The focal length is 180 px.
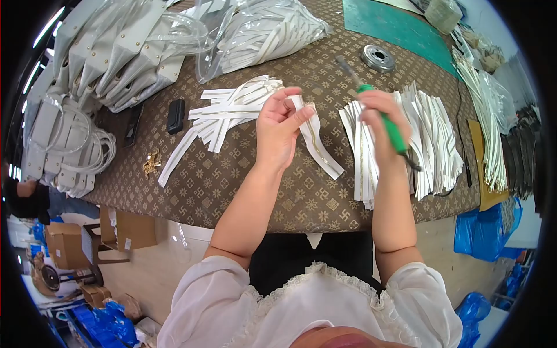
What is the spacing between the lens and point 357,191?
0.352 metres

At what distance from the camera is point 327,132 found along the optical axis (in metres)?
0.384

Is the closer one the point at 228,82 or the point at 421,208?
the point at 421,208

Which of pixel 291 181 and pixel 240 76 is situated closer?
pixel 291 181

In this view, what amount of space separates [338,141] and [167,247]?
1455 mm

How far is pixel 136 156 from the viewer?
1.458 feet

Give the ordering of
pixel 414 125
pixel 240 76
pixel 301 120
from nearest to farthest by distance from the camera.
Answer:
pixel 301 120 → pixel 414 125 → pixel 240 76

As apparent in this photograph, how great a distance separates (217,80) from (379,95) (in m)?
0.439

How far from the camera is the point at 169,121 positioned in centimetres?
41.7

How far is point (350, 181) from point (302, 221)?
0.133 m

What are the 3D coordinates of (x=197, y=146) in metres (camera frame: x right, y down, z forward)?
(-0.197, -0.067, 0.421)

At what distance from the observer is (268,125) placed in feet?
0.839

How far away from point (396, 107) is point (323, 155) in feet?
0.625

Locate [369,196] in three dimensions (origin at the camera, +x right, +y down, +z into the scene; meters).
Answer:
(0.201, 0.050, 0.341)

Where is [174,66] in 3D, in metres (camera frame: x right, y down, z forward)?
(-0.347, -0.364, 0.461)

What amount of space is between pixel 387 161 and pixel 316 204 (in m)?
0.184

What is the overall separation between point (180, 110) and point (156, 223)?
1.210 metres

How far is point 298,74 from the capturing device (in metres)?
0.425

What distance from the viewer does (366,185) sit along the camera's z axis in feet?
1.130

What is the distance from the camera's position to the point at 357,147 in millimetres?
362

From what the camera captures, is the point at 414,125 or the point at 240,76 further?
the point at 240,76

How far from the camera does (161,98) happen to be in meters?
0.480

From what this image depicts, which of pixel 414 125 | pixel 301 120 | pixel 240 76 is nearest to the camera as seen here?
pixel 301 120
